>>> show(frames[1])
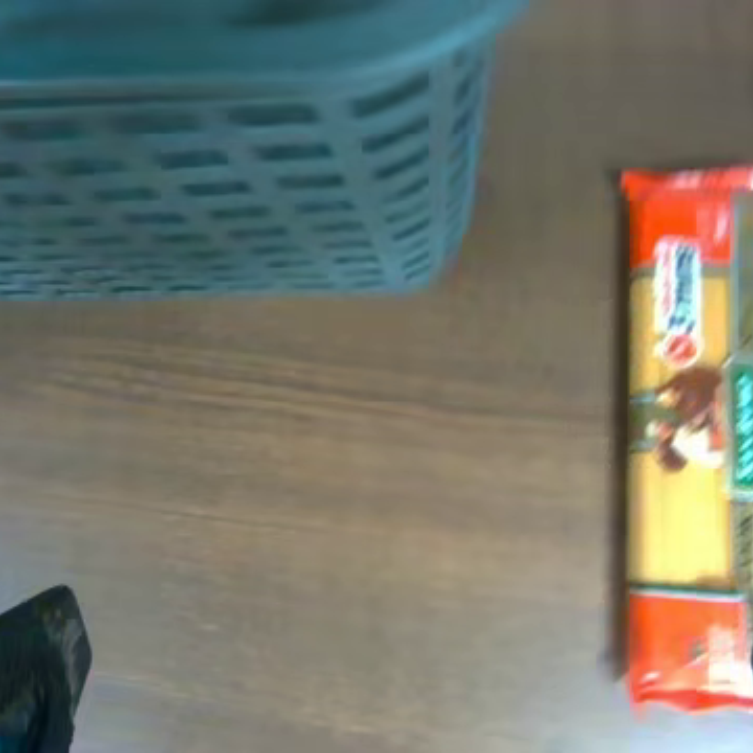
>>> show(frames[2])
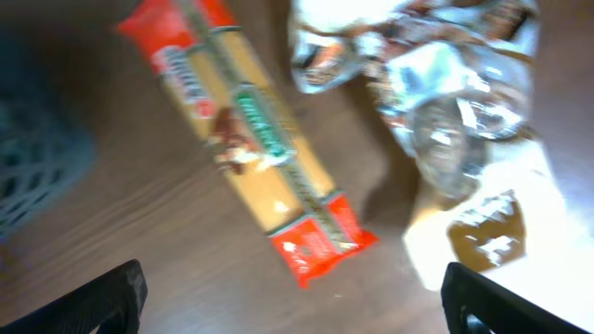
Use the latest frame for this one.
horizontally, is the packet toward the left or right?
left

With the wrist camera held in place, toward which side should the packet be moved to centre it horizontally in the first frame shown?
left

